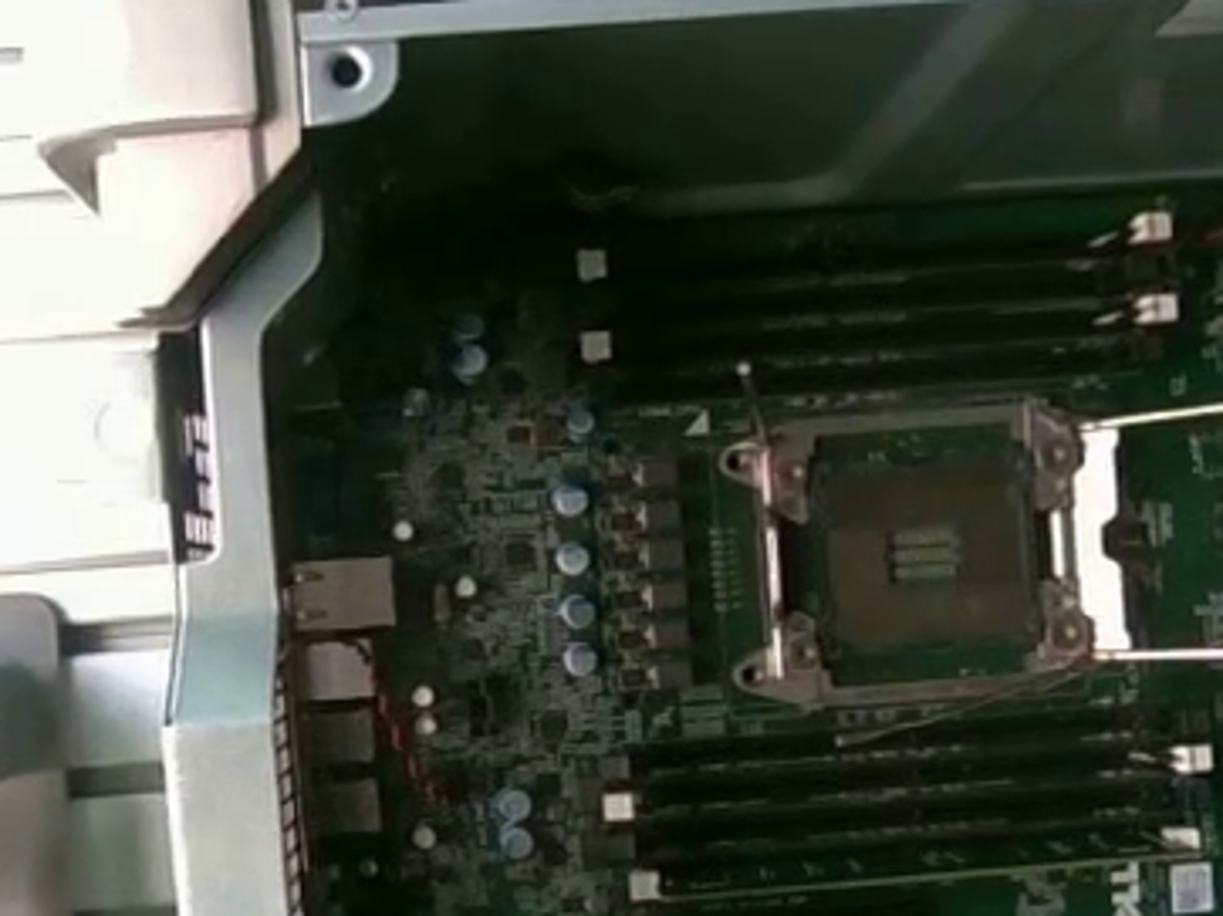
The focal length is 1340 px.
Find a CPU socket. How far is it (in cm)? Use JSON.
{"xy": [910, 528], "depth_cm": 34.8}
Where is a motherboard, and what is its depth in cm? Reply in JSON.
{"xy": [873, 647], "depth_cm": 34.9}
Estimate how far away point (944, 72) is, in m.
0.263
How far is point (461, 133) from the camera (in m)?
0.274
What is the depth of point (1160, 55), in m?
0.260
